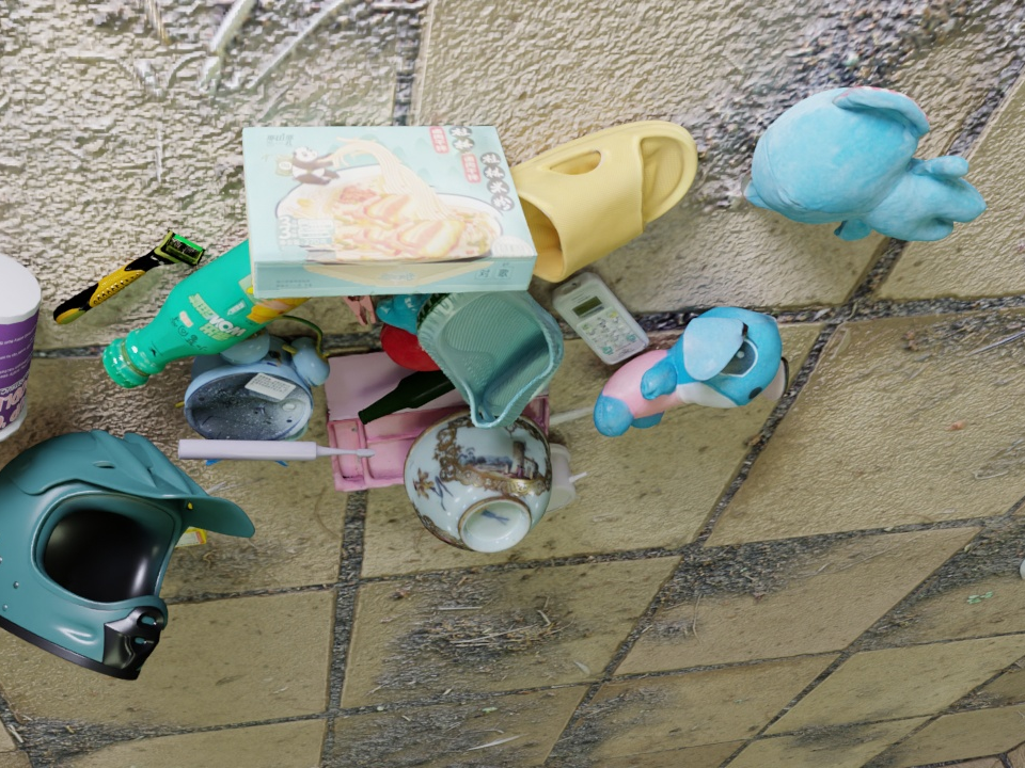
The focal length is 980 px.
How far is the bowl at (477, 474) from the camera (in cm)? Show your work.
Edge pixels: (404, 483), (551, 483)
Real size parallel to the image plane: about 14.9 cm
Size in pixels = 551 - 404 = 147 px
Distance from the camera = focal length * real size / size in pixels = 980 * 14.9 / 147 = 99.3 cm
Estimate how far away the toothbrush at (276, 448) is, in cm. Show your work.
Edge pixels: (178, 449), (374, 452)
Real size parallel to the image plane: about 18.6 cm
Size in pixels = sqrt((374 - 178)^2 + (452 - 449)^2) = 196 px
Distance from the camera = focal length * real size / size in pixels = 980 * 18.6 / 196 = 93.0 cm
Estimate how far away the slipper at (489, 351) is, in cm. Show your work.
Edge pixels: (418, 340), (563, 340)
Real size parallel to the image plane: about 12.6 cm
Size in pixels = 563 - 418 = 145 px
Distance from the camera = focal length * real size / size in pixels = 980 * 12.6 / 145 = 85.2 cm
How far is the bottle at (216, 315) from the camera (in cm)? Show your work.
Edge pixels: (104, 366), (305, 298)
Real size parallel to the image plane: about 17.6 cm
Size in pixels = sqrt((305 - 104)^2 + (366 - 298)^2) = 212 px
Distance from the camera = focal length * real size / size in pixels = 980 * 17.6 / 212 = 81.4 cm
